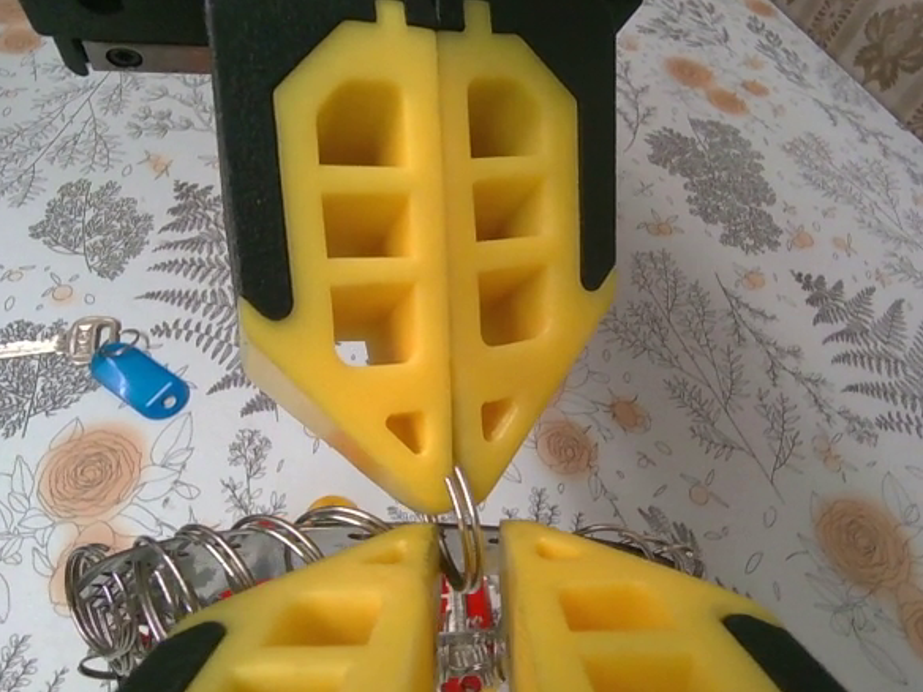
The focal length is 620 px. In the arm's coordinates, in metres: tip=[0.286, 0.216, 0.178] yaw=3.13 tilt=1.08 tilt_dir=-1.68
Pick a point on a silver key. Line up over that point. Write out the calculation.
Silver key: at (90, 332)
Where the gripper would land: (470, 550)
Error right in the image ≈ -0.149 m
Error up in the image ≈ 0.140 m
Image right, in the arm's axes = (cos(yaw), sin(yaw)) = (cos(3.13), sin(3.13)) = (-1.000, 0.012)
Image up, in the arm's axes = (-sin(yaw), cos(yaw)) = (-0.012, -1.000)
Move = error right × image right + error up × image up = -0.149 × (-1.000, 0.012) + 0.140 × (-0.012, -1.000) = (0.147, -0.142) m
Goal = tip + move = (0.286, 0.216) + (0.147, -0.142) = (0.433, 0.074) m
Length of the move = √(0.147² + (-0.142)²) = 0.204 m
Lined up already (within 0.02 m)? 0.204 ≥ 0.02, so no
